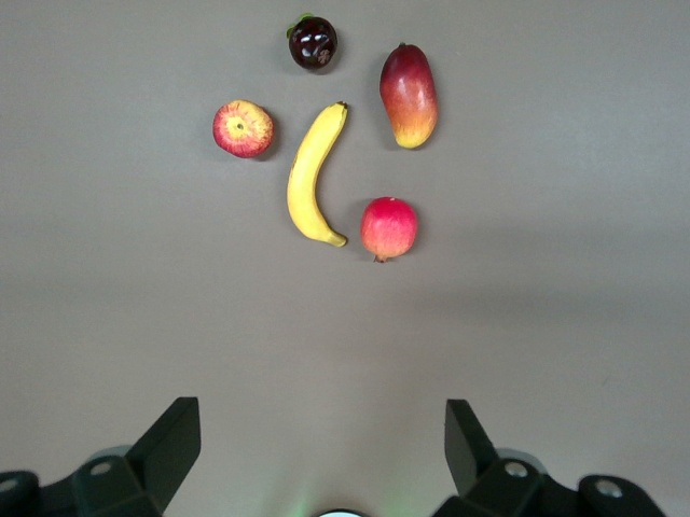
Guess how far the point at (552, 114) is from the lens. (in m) 0.546 metres.
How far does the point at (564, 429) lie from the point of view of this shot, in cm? 63.8 centimetres.
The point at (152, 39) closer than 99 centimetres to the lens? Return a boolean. True
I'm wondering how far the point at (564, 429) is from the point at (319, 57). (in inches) 25.2 inches.
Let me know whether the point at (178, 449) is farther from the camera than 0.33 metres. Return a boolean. False
